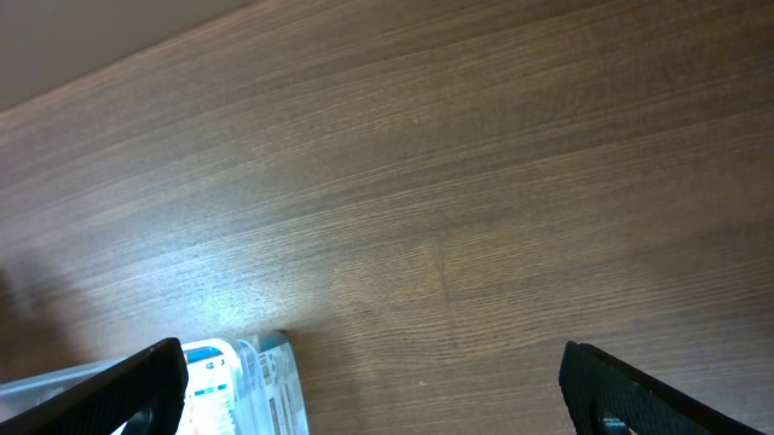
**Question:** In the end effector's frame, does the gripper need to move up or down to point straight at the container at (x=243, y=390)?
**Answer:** down

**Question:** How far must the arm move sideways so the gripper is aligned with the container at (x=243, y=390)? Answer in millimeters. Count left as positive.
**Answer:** 98

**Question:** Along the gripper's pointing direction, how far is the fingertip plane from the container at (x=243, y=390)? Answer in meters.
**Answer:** 0.124

